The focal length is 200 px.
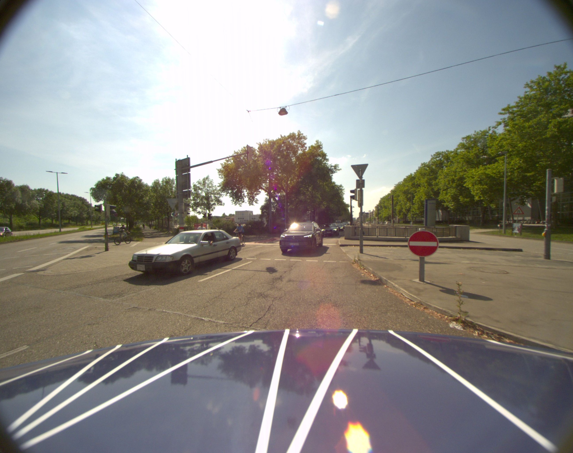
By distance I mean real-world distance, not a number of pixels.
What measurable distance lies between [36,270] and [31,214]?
73159 millimetres

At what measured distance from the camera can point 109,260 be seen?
10446mm

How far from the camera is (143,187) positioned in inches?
1096

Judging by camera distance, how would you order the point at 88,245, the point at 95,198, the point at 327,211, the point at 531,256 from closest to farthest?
the point at 531,256, the point at 88,245, the point at 95,198, the point at 327,211

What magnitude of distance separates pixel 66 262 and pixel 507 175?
41.3 meters

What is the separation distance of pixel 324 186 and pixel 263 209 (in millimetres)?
16444

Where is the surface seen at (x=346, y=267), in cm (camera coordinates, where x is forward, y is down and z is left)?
(737, 143, -214)

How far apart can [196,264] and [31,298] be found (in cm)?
373

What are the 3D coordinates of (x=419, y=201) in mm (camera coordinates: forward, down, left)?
(48670, -6652, -32003)

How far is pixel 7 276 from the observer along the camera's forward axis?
23.9 feet

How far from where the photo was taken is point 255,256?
35.6 feet

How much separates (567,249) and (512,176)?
1559 cm

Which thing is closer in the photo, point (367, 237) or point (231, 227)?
point (367, 237)

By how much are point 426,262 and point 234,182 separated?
29.0 m

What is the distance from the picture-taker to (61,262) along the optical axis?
33.6 ft

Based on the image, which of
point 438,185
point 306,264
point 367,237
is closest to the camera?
point 306,264

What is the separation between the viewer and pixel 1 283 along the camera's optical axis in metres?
6.34

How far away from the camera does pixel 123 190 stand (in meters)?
25.4

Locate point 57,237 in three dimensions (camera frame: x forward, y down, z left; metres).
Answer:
(27.11, 1.17, 31.06)

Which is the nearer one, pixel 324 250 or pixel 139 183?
pixel 324 250

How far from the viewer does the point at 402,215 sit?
7692 cm

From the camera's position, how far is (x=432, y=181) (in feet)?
149

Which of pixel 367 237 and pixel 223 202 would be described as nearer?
pixel 367 237
